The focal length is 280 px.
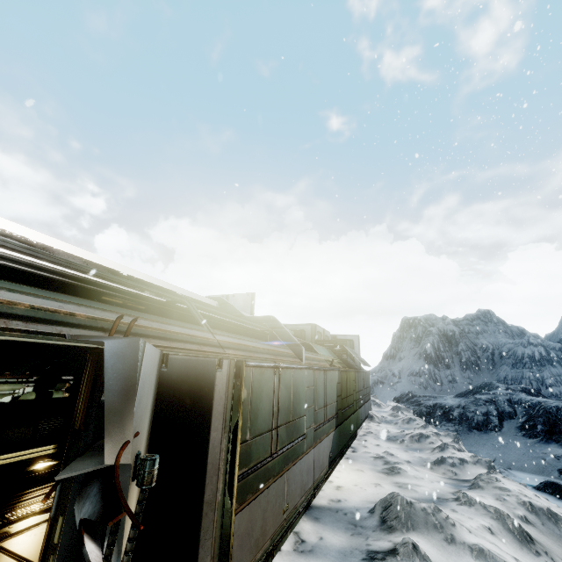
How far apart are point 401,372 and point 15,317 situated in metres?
36.6

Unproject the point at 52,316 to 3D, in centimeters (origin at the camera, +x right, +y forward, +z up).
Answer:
(-180, 221, -28)

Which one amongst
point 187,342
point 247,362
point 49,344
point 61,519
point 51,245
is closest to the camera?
point 61,519

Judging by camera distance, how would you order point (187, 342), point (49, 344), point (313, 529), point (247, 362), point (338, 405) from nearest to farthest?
point (187, 342), point (247, 362), point (313, 529), point (49, 344), point (338, 405)

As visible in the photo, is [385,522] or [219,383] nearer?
[219,383]

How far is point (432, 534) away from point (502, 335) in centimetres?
3776

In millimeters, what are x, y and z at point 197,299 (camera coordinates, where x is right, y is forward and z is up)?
(-2260, 7574, -509)

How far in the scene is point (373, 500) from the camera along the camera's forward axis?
650 cm

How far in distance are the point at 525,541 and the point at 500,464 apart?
925 centimetres

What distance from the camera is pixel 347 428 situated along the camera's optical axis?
34.9 ft

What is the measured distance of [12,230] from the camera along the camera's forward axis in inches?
164

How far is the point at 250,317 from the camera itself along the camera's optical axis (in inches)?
325

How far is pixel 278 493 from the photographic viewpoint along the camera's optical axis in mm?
4664

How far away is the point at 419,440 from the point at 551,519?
5.92 meters

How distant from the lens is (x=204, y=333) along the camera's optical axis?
4141mm

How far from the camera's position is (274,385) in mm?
4840

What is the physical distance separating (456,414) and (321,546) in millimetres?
16443

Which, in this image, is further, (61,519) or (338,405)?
(338,405)

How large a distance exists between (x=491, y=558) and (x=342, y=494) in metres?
3.05

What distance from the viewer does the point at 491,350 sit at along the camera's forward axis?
31719 millimetres

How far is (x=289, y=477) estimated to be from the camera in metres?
5.13

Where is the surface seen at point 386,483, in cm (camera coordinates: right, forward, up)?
(285, 757, -546)

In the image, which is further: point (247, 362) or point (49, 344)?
point (49, 344)
